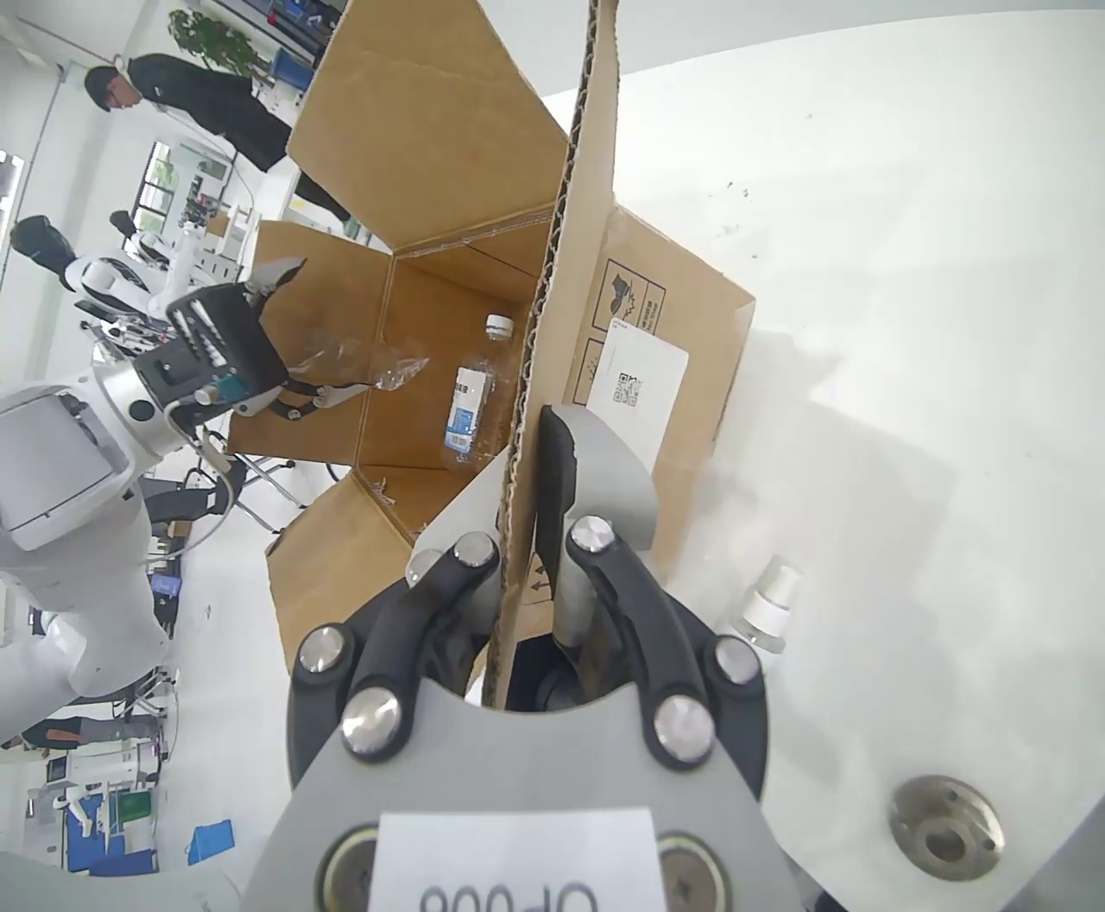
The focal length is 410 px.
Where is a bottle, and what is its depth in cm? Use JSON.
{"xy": [477, 428], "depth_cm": 45.5}
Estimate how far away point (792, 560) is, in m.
0.283
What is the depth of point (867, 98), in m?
0.284
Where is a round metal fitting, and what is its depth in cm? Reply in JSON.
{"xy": [945, 827], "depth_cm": 18.8}
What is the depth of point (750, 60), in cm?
35.7
